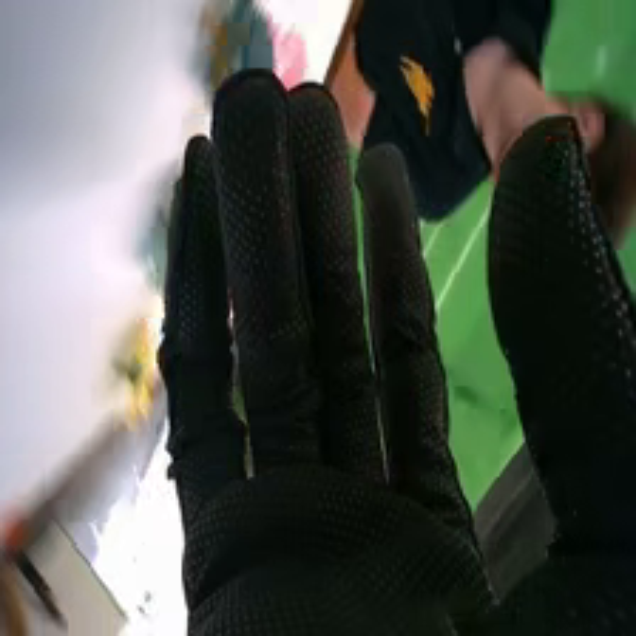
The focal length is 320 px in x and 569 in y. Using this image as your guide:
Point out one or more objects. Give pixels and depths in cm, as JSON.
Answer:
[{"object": "yellow bloom", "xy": [140, 367], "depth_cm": 23.1}]

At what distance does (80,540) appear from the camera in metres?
2.07

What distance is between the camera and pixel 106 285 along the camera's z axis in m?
0.18

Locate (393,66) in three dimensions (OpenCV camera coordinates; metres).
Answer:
(0.172, -0.335, 0.764)

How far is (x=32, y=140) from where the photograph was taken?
0.12m

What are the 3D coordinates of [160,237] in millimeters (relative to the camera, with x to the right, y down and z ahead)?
(-105, -29, 208)

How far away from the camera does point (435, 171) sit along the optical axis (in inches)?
30.62

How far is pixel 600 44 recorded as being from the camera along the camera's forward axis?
44.32 inches

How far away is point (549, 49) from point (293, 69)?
1304 mm

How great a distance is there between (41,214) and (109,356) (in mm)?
95

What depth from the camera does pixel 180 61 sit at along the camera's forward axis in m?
0.16

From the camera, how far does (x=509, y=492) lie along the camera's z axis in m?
2.39

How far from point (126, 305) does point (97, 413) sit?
0.207 ft

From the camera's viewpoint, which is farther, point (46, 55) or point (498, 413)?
point (498, 413)

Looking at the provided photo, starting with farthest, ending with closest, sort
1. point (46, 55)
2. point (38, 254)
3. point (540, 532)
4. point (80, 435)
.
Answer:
point (540, 532), point (80, 435), point (38, 254), point (46, 55)

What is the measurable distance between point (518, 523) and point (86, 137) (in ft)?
9.40

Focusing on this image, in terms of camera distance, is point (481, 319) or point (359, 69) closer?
point (359, 69)

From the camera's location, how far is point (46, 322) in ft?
0.52
